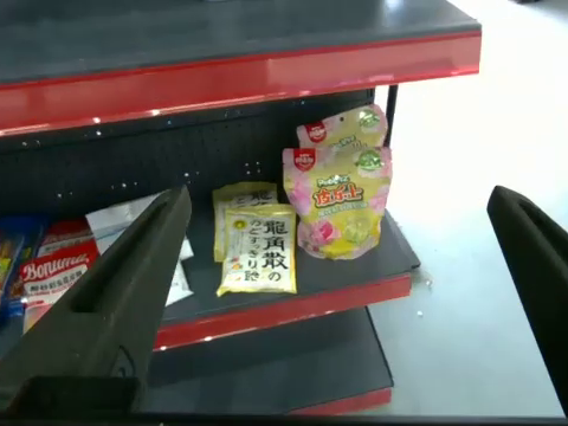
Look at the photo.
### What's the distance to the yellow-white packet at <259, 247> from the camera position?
It's 27.7 in away.

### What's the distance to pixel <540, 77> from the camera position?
It's 85.8 in away.

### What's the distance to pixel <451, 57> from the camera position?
It's 14.3 in away.

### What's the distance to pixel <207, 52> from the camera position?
It's 13.3 in away.

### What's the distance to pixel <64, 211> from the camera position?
It's 32.3 in away.

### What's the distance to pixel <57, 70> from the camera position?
It's 13.0 in away.

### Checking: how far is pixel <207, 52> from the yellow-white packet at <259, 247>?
It's about 16.4 in.

